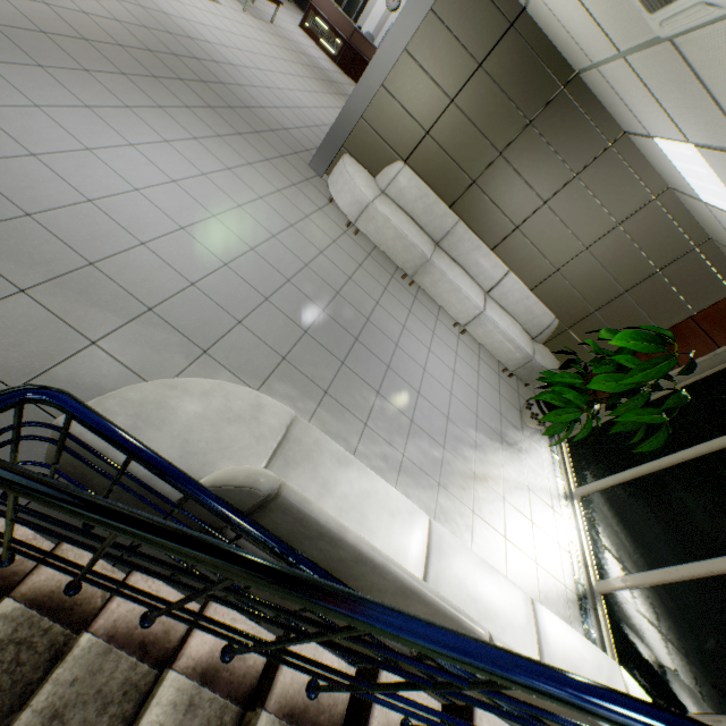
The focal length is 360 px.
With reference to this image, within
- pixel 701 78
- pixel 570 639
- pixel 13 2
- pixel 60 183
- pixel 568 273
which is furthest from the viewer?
pixel 568 273

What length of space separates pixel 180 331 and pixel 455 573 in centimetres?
260

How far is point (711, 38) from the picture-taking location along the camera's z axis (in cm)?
194

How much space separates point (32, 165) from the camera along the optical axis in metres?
2.80

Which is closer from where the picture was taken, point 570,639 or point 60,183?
point 570,639

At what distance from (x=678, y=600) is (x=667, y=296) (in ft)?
14.3

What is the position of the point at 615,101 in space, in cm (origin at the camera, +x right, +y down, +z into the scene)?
(289, -300, 416)

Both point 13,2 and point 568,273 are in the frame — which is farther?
point 568,273

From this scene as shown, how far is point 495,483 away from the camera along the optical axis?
4.34m

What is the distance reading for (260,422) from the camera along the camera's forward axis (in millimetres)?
2055

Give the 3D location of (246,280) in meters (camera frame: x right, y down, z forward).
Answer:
(-1.15, -0.81, 3.59)

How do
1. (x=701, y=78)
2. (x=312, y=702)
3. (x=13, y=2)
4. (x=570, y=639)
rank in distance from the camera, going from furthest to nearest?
(x=13, y=2), (x=570, y=639), (x=701, y=78), (x=312, y=702)

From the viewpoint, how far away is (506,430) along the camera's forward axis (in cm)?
529

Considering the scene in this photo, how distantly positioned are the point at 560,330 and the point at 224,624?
686 centimetres

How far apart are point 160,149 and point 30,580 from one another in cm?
412

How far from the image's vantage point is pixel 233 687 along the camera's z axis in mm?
1295

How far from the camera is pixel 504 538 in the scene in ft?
12.7

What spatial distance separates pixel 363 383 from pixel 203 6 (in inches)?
347

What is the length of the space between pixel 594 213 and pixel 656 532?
4395 mm

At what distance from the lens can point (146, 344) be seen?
2.57m

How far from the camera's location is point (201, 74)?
18.1 feet

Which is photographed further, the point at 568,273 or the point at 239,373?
the point at 568,273

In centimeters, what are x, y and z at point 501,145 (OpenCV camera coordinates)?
(202, -316, 528)
